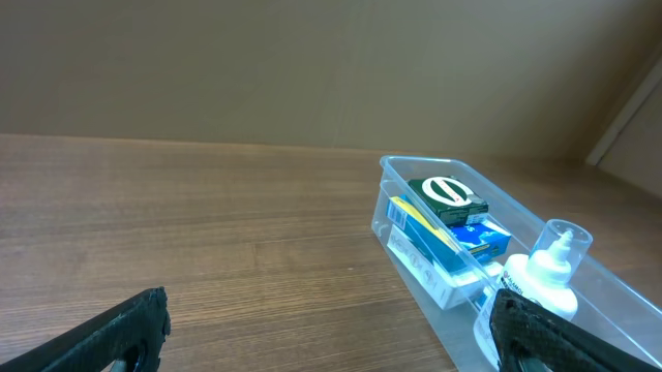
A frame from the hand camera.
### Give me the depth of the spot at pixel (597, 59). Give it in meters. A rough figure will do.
I'd estimate 0.73 m.

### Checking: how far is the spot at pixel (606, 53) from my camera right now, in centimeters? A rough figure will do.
The depth is 72 cm.

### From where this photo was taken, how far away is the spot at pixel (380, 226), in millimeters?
Somewhere near 422 mm.

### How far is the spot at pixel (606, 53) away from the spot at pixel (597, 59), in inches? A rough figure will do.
My estimate is 1 in.

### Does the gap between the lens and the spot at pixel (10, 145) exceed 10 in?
yes

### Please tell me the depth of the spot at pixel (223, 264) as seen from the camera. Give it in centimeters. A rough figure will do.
It's 34 cm away.

